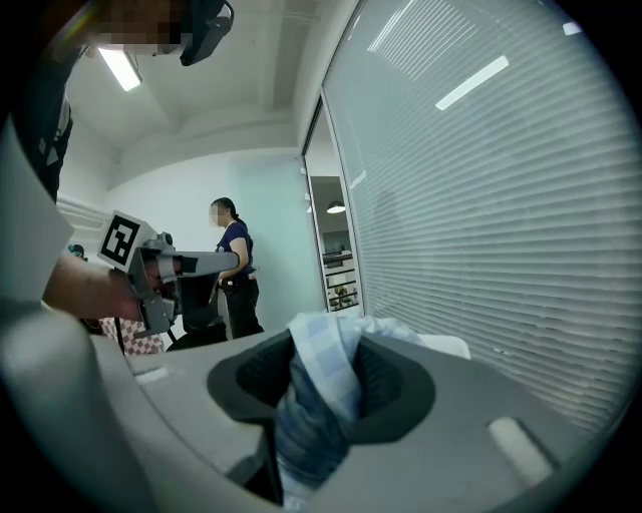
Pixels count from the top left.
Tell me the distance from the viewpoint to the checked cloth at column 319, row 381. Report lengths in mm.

76 mm

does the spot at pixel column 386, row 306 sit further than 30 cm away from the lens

Yes

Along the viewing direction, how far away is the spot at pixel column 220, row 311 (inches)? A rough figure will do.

56 in

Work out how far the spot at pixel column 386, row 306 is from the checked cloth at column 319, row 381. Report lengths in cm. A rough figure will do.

70 cm

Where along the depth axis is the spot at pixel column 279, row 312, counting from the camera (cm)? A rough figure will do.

169 cm

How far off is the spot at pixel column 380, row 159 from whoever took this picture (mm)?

552 mm

